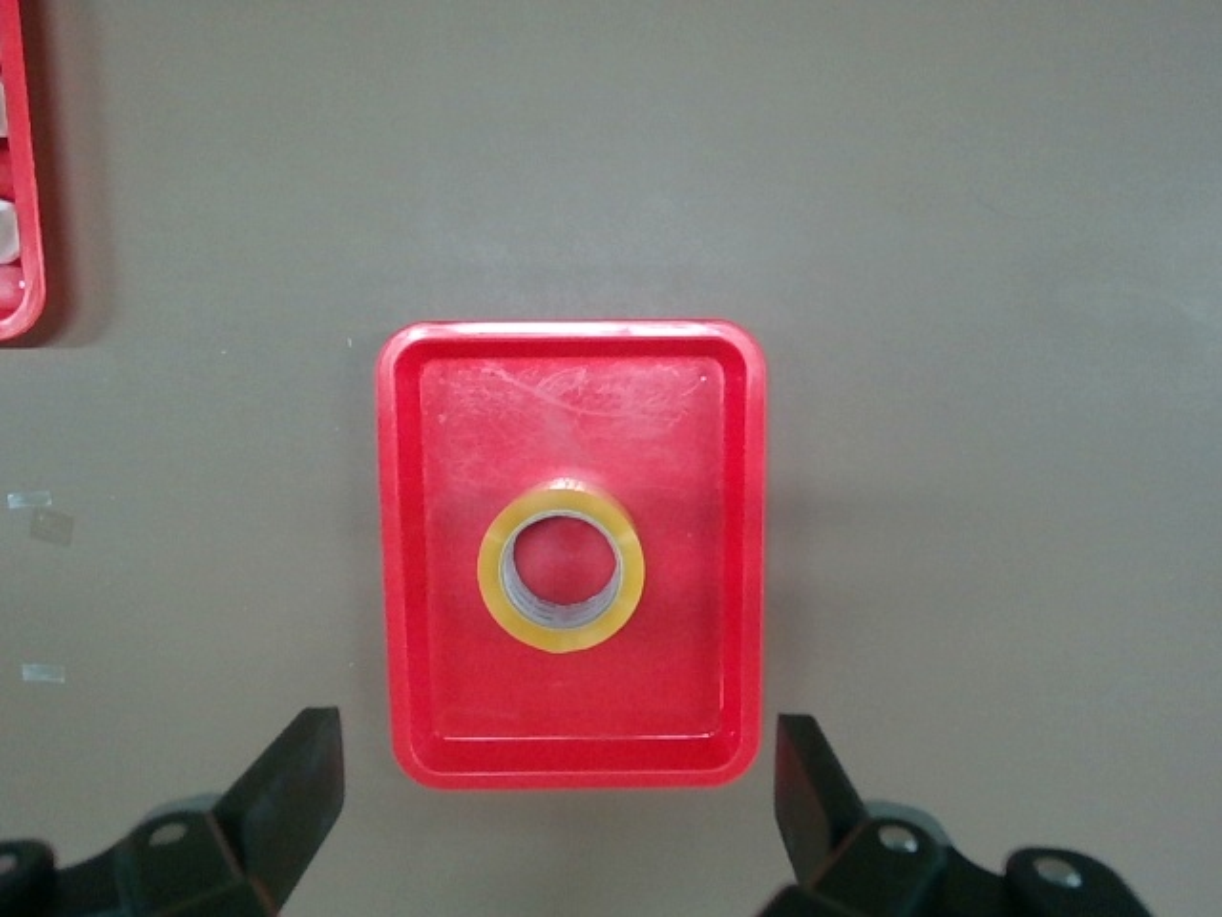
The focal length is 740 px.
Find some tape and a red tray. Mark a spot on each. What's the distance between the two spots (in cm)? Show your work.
Tape: pixel (545, 625), depth: about 50.0 cm
Red tray: pixel (642, 411), depth: about 53.4 cm
Offset in the image plane: about 16.1 cm
Depth offset = 53.4 - 50.0 = 3.4 cm
Distance = sqrt(offset in the image plane^2 + depth offset^2) = sqrt(16.1^2 + 3.4^2) = 16.5 cm
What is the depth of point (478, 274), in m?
0.523
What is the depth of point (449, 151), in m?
0.514
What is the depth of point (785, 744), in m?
0.141
